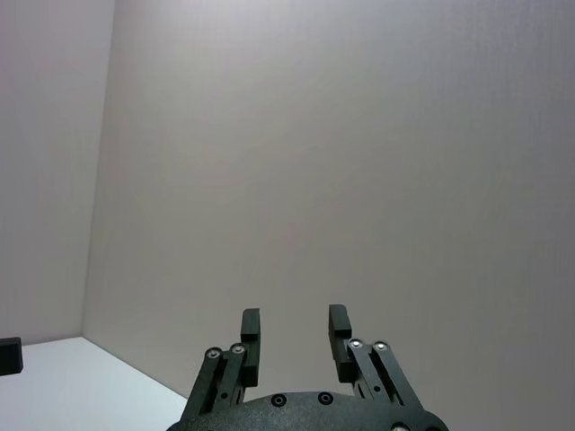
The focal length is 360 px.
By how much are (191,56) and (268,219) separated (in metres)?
0.351

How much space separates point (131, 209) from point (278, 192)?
37.8cm

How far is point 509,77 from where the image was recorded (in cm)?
32.2

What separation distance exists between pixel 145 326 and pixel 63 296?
0.262 metres

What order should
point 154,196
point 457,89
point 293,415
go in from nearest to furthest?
point 293,415 < point 457,89 < point 154,196

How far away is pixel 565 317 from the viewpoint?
11.26 inches

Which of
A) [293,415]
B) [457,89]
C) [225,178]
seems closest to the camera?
[293,415]

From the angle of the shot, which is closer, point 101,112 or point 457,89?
point 457,89

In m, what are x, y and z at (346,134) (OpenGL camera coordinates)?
(0.074, 0.098, -0.424)

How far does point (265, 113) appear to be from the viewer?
0.506 m

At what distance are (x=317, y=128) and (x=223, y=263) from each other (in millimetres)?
243

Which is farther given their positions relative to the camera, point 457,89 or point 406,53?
point 406,53

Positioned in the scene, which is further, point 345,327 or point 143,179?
point 143,179

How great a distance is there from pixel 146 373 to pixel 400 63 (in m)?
0.637

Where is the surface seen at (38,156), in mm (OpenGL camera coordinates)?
(-508, 122, -722)

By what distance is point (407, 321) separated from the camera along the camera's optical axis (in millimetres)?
363

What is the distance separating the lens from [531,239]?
0.304 m

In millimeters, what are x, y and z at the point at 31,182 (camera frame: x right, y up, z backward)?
(-517, 68, -716)

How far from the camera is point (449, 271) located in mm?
343

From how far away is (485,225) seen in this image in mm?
326

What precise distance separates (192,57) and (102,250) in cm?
45.1

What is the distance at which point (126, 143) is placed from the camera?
0.743 m

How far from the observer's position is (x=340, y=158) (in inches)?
16.81
